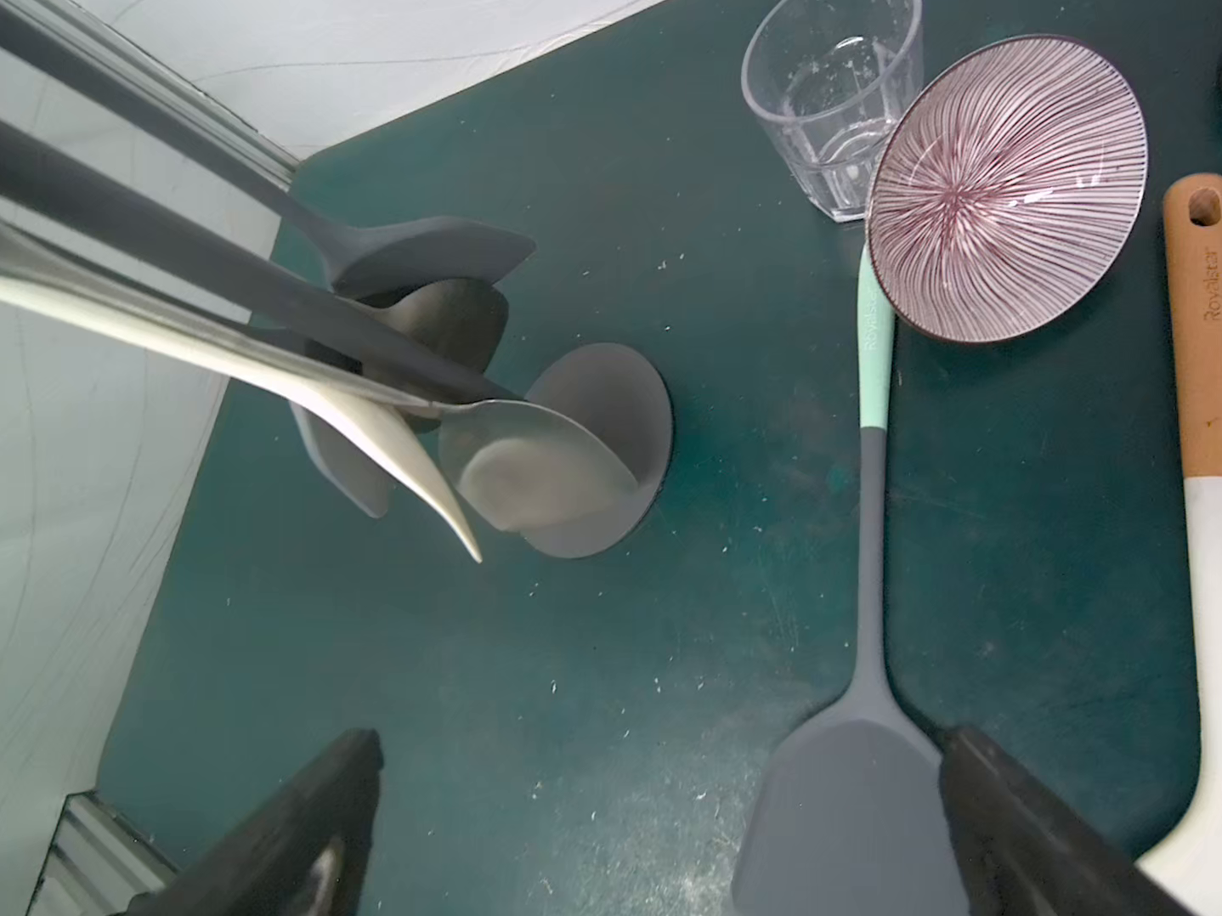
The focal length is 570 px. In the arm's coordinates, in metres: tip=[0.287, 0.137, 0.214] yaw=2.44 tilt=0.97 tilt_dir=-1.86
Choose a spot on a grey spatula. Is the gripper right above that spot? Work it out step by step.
Grey spatula: at (845, 867)
Going straight down, the gripper lands at: (876, 721)
Offset right in the image ≈ -0.020 m
Offset up in the image ≈ -0.054 m
Image right, in the arm's axes = (cos(yaw), sin(yaw)) = (cos(2.44), sin(2.44)) = (-0.764, 0.645)
Image up, in the arm's axes = (-sin(yaw), cos(yaw)) = (-0.645, -0.764)
Move = offset right × image right + offset up × image up = -0.020 × (-0.764, 0.645) + (-0.054) × (-0.645, -0.764) = (0.050, 0.028) m
New position = tip + move = (0.287, 0.137) + (0.050, 0.028) = (0.337, 0.165) m
Length of the move = √(0.050² + 0.028²) = 0.057 m
Lined up (within 0.02 m)? 0.057 ≥ 0.02, so no
